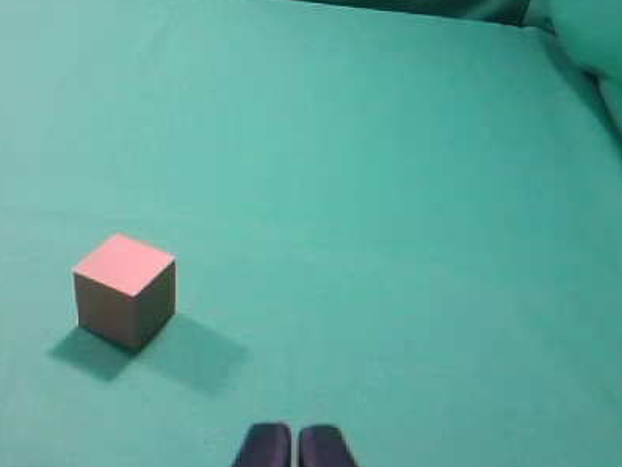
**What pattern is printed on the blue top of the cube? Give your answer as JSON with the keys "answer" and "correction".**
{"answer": null, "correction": "The top of the cube is pink, not blue, and it is plain with no printed pattern."}

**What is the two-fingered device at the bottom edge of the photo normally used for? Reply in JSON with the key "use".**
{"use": "gripping and picking up objects"}

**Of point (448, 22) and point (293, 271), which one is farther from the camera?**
point (448, 22)

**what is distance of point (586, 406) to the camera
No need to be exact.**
310 mm

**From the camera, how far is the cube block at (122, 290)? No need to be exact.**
291 mm

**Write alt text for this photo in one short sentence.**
A small block sits on a green cloth, with the tips of a dark gripper at the bottom edge.

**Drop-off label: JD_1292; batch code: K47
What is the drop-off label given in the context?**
The drop-off label is JD_1292.

